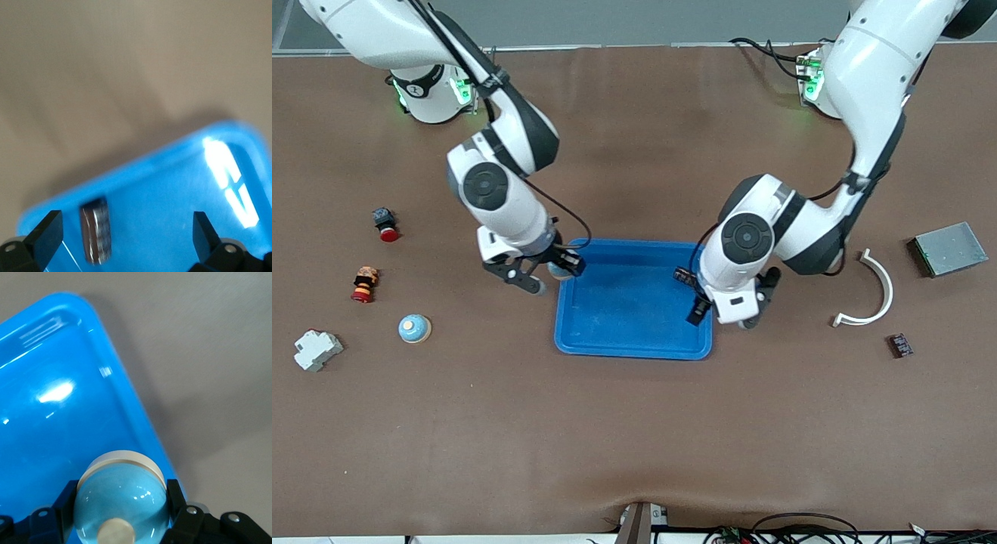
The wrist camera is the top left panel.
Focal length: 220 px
### What lateral offset separates the dark cylindrical electrolytic capacitor at (95, 230) from the gripper's fingertips? Use cm. Round it.
left by 4 centimetres

### Q: Based on the wrist camera image, which vertical direction must the end effector shift to point directly at the dark cylindrical electrolytic capacitor at (95, 230)?
down

### If we only count the gripper's forward direction, how far is the dark cylindrical electrolytic capacitor at (95, 230) from the fingertips? Use cm. Round it.
6 centimetres

